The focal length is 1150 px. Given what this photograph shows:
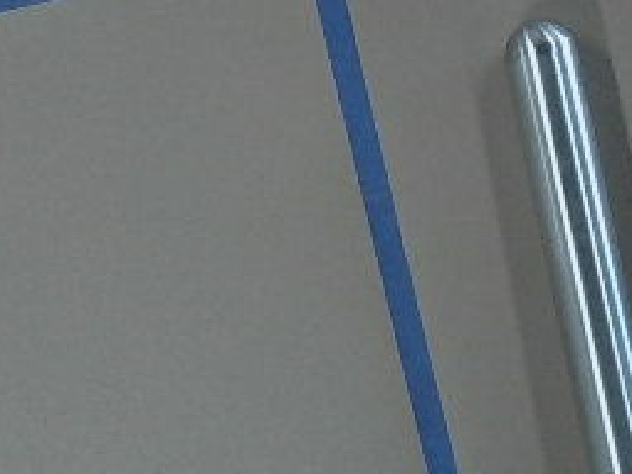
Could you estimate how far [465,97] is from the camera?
37.8 centimetres

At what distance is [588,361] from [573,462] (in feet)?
0.13

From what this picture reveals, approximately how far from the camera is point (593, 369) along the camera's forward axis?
1.211ft

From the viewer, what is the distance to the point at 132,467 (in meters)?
0.41

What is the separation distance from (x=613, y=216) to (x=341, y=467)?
4.93 inches

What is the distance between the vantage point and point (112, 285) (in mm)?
401

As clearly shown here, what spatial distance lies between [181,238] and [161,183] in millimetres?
19

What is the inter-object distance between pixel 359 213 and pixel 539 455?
4.02 inches

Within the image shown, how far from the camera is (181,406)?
0.40m

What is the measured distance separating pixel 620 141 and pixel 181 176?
147 millimetres

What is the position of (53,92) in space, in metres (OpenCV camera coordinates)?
(-0.086, -0.048, 0.395)

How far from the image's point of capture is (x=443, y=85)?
37.8 cm

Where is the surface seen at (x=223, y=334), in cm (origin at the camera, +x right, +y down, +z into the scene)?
(-3.0, 3.2, 39.8)

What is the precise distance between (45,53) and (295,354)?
0.13 m

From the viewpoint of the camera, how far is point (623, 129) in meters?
0.37

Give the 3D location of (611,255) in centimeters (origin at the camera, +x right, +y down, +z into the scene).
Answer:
(9.5, 0.6, 36.5)

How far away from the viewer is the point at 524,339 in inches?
15.16

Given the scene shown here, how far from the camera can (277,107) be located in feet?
1.27
